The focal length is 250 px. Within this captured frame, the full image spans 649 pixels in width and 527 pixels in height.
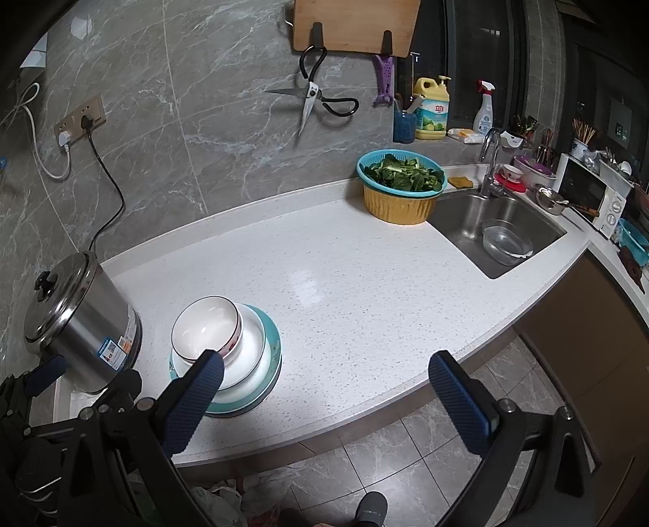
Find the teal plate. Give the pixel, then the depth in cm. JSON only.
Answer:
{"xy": [276, 349], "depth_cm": 37.2}

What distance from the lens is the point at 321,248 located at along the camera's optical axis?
610mm

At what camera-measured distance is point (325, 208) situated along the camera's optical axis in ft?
2.414

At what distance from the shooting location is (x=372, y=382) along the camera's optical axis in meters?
0.379

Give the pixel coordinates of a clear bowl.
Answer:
[505,241]

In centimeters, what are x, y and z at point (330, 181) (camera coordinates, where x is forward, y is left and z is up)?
(74.0, -2.1, 30.5)

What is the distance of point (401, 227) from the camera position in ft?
2.165

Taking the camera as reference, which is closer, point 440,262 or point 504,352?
point 440,262

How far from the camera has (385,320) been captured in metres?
0.461

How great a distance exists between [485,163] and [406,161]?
0.664 meters

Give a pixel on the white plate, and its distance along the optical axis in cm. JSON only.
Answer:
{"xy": [254, 345], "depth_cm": 36.2}

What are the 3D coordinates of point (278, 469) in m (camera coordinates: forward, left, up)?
(0.912, 0.218, -0.904)

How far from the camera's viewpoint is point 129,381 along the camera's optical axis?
0.116 meters

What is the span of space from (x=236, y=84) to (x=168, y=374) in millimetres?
663

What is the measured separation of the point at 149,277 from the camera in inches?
22.80

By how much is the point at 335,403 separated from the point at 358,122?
28.34 inches

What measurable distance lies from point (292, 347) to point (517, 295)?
53.7 centimetres

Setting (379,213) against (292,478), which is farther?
(292,478)

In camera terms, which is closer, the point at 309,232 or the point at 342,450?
the point at 309,232

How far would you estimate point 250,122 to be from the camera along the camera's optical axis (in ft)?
1.716
